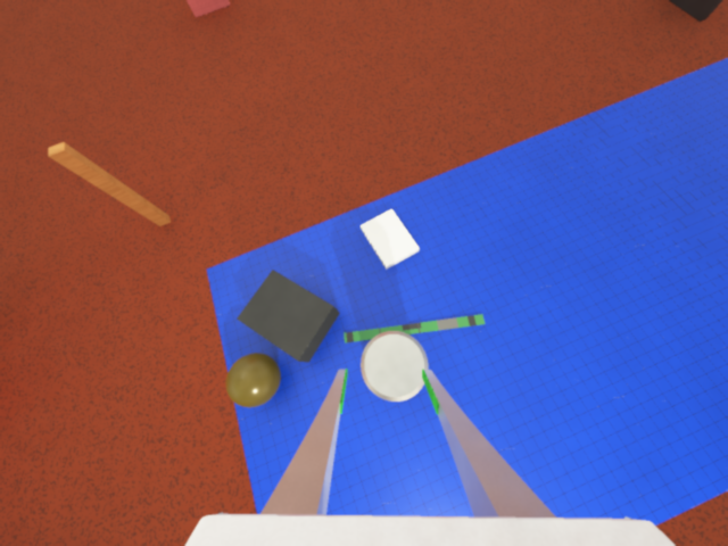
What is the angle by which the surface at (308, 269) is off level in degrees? 0
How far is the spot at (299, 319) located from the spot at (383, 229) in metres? 0.191
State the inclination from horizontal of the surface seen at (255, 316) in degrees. 0
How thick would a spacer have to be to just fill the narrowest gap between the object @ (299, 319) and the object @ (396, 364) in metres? 0.072
